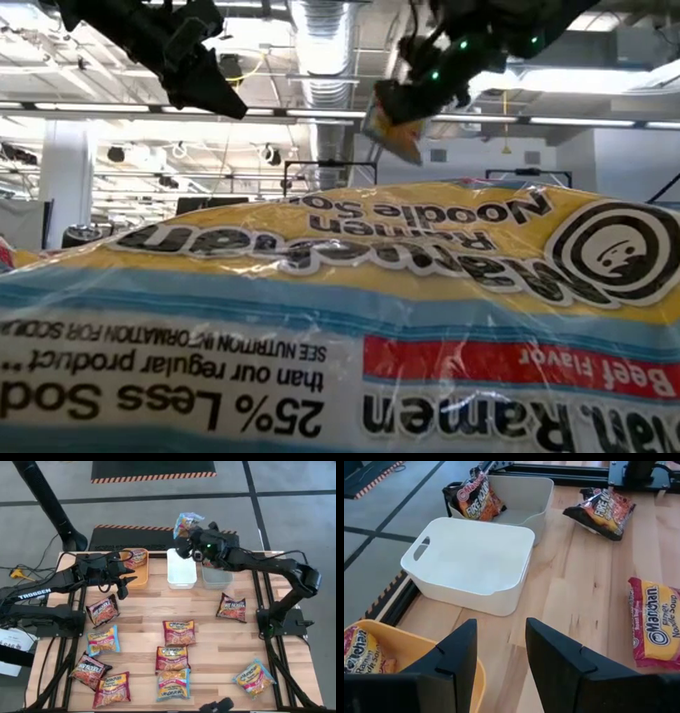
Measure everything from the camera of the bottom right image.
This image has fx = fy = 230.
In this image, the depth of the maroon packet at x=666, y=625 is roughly 29.7 centimetres.
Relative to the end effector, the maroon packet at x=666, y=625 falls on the right.
